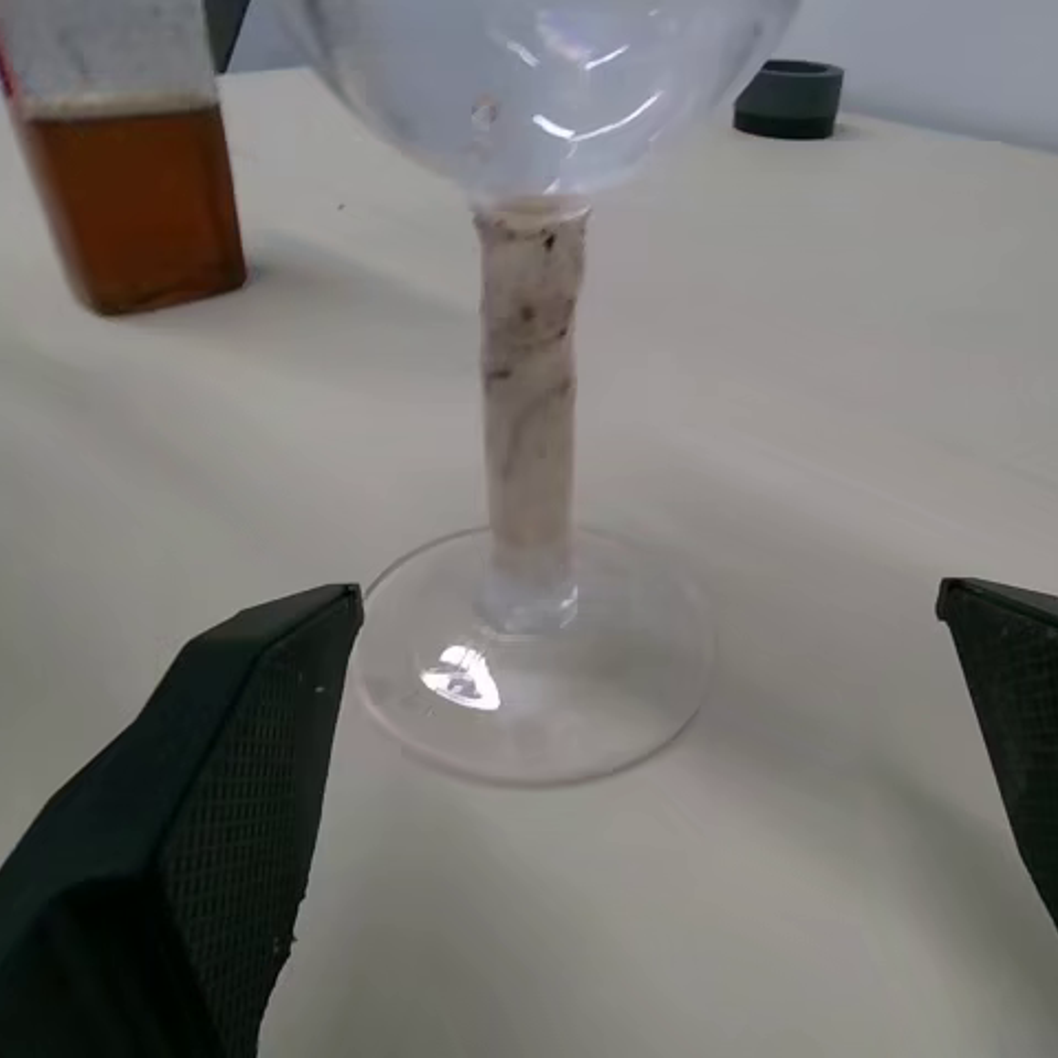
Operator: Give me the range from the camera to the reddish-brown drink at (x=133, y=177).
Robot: approximately 28.0cm
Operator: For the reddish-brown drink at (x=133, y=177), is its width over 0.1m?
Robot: no
